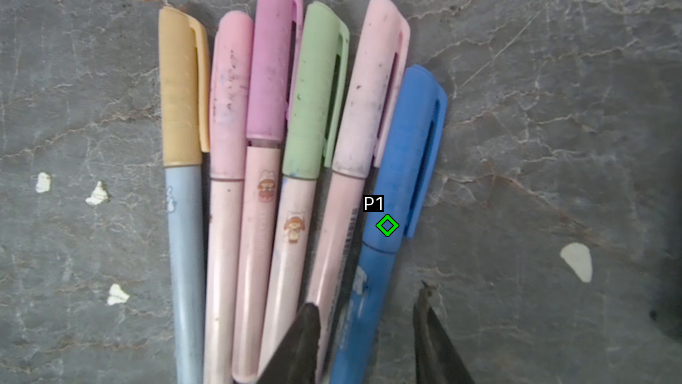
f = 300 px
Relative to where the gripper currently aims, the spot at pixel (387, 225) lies 9 millimeters to the right and 21 millimeters up.
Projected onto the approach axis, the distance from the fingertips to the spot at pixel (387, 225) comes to 17 millimeters.
